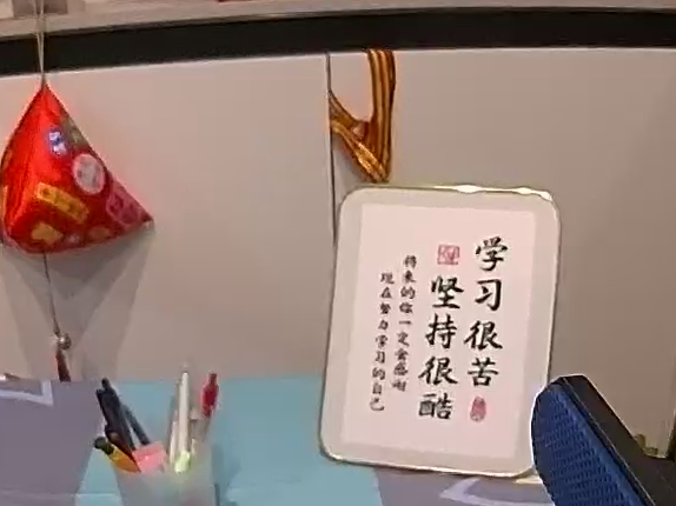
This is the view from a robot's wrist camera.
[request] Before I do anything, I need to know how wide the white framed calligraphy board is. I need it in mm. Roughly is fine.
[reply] 188 mm
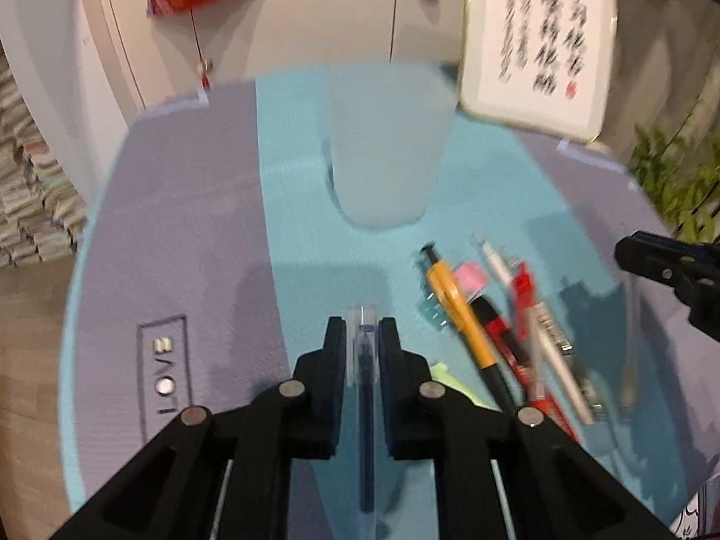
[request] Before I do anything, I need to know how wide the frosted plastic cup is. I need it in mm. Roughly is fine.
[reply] 67 mm
